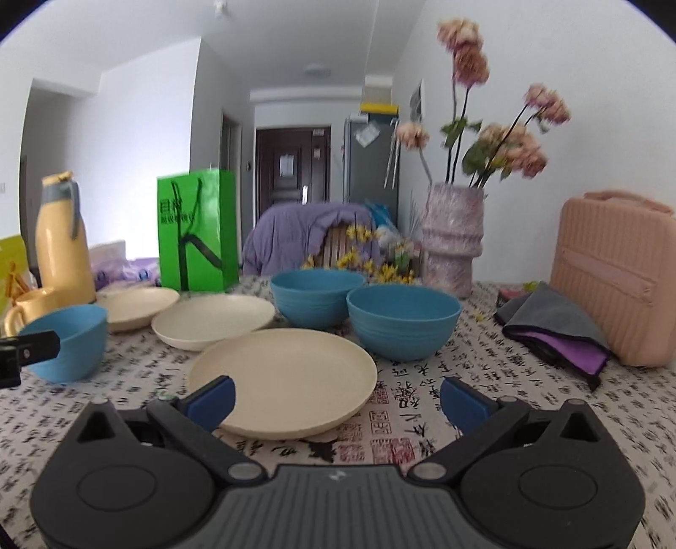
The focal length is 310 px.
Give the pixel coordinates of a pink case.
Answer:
[612, 278]

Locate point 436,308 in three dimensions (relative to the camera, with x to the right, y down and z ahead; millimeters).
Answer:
(142, 4, 444)

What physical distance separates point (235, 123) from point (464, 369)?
4.499 meters

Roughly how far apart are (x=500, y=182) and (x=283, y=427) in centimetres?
118.3

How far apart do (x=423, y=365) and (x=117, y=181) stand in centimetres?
354.8

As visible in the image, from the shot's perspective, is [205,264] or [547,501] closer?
[547,501]

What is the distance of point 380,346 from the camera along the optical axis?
1.219 ft

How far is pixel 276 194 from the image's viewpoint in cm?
489.6

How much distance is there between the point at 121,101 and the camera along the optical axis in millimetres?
2239

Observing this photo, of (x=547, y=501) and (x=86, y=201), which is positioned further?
(x=86, y=201)

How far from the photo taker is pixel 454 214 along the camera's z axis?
597 millimetres

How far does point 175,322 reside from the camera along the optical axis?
0.480 m

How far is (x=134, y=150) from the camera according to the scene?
8.011 feet

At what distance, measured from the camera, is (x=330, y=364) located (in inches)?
14.87

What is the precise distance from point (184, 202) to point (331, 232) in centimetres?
76.5

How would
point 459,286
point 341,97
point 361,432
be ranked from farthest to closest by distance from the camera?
1. point 341,97
2. point 459,286
3. point 361,432

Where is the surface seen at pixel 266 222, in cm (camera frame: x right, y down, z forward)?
(-32.1, -36.7, 133.5)

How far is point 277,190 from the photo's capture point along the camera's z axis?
4.878 meters
